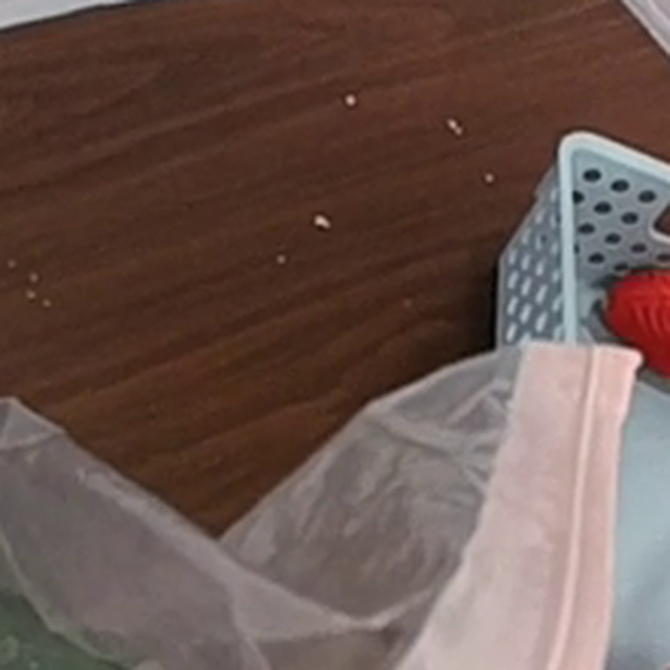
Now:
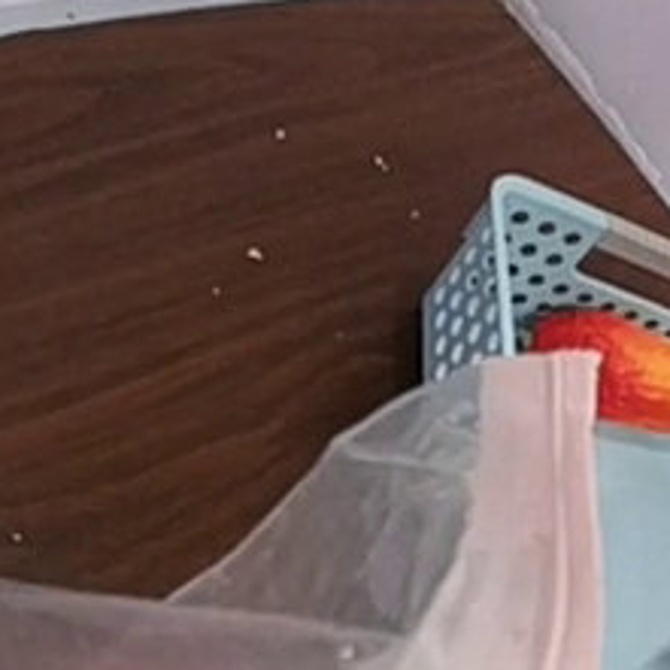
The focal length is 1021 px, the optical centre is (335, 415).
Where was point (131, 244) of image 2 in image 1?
[195, 214]
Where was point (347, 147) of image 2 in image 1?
[418, 110]
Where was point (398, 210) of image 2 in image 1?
[471, 173]
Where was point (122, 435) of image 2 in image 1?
[181, 405]
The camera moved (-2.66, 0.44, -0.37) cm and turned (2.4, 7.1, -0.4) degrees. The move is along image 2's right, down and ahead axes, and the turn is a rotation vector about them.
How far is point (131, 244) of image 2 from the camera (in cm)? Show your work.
In image 1: (195, 214)
Lens distortion: small
Without the rotation = (195, 214) rotated by (-2.4, -7.1, 0.4) degrees = (66, 252)
Disparity in x = 66 − 131 = -65 px
Pixels from centre = 66 − 335 = -269 px
Depth = (focal length × move right − pixels from centre × move ahead) ÷ disparity = (1021 × (-2.66) − (-269) × (-0.37)) ÷ (-65) = (-2715.86 − 99.53) ÷ (-65) = -2815.39 ÷ (-65) = 43.3 cm
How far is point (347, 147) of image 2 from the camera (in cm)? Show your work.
In image 1: (418, 110)
Lens distortion: too large to triangulate
Estimated depth ≈ 53.3 cm
